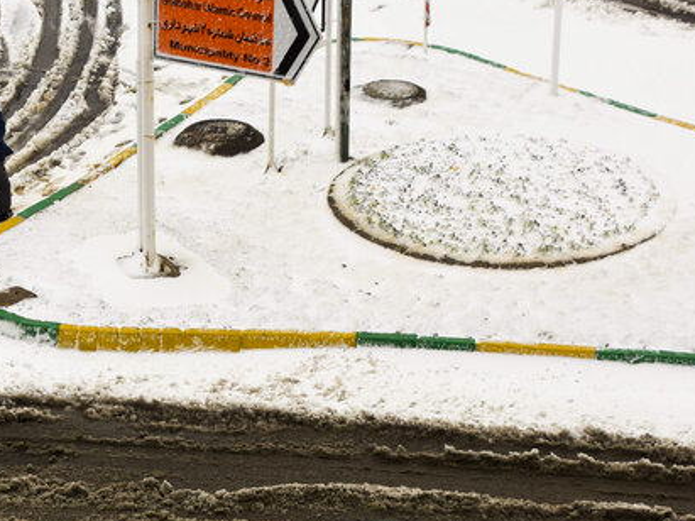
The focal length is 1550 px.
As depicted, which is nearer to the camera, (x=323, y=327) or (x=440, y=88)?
(x=323, y=327)

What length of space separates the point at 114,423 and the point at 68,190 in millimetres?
4320

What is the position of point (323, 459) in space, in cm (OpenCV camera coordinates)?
(-18, 156, 1214)

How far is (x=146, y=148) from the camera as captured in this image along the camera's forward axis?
14307 millimetres

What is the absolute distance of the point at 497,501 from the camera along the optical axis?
11681 millimetres

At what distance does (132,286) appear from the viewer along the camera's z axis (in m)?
14.4

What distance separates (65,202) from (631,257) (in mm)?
5712

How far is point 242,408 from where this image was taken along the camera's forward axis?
1276 centimetres

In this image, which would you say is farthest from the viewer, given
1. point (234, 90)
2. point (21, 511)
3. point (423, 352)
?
point (234, 90)

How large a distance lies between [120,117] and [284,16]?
4538 mm

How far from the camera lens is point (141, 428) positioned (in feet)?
40.9

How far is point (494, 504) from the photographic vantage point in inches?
458

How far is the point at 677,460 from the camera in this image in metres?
12.2

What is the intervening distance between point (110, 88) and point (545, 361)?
7459 millimetres

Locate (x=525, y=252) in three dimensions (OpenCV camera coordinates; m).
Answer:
(1.66, -0.07, 14.95)

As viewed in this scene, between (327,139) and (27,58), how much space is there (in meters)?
4.27

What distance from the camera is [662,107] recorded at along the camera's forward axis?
1872 cm

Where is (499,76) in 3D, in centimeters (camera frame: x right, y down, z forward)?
(181, -220, 1911)

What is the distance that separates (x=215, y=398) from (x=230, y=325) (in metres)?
1.08

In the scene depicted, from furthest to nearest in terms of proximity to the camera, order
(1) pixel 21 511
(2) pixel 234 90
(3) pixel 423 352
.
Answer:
(2) pixel 234 90, (3) pixel 423 352, (1) pixel 21 511

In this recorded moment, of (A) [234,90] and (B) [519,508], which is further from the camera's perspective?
(A) [234,90]

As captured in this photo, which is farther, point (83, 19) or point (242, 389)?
point (83, 19)

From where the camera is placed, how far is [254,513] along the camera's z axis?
37.5ft
